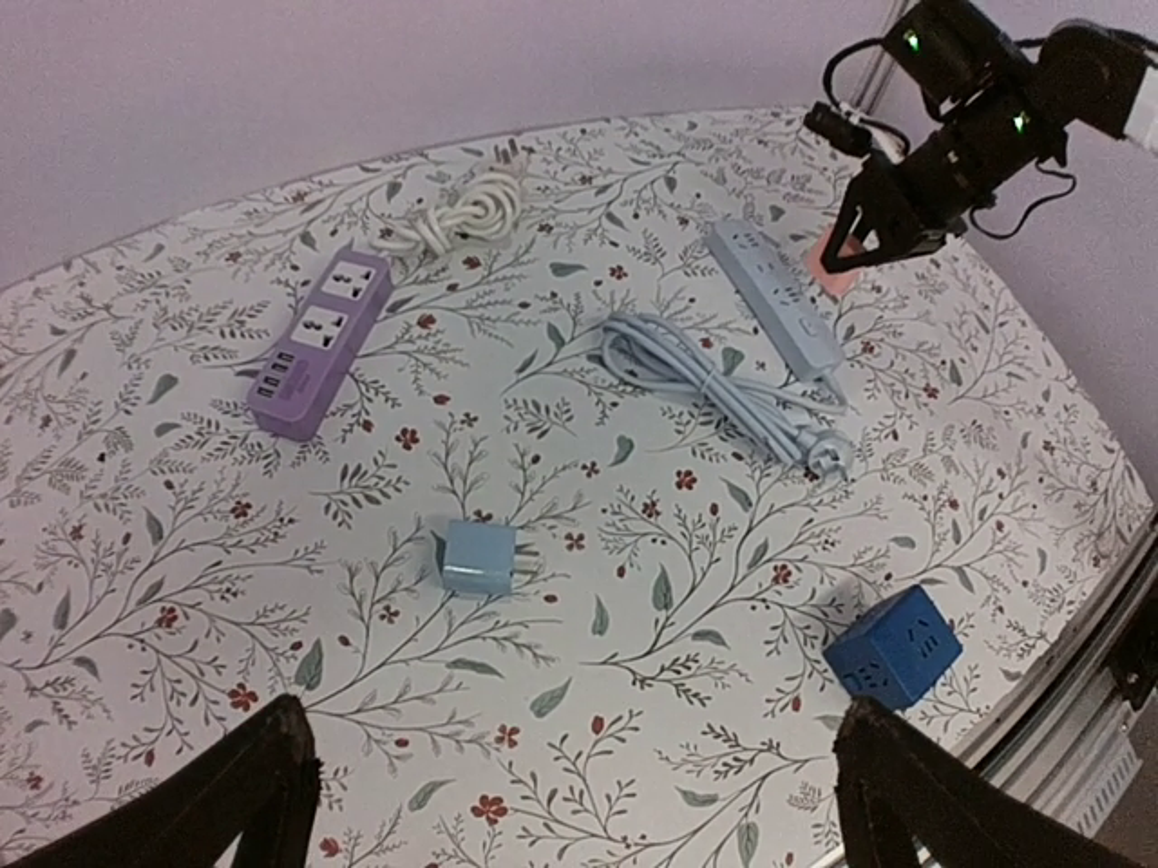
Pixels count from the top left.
Q: Give the light blue plug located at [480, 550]'s coordinates in the camera frame, in inches, with axes x forward, y right, z up.
A: (14.2, -2.2, -3.0)
Q: camera frame is x forward, y right, z up. where is the dark-blue cube socket, in inches?
A: (12.7, 7.6, -5.6)
Q: Estimate the offset from the camera to the purple power strip in inches, expressed along x forward, y right, z up.
A: (15.5, -7.5, 1.0)
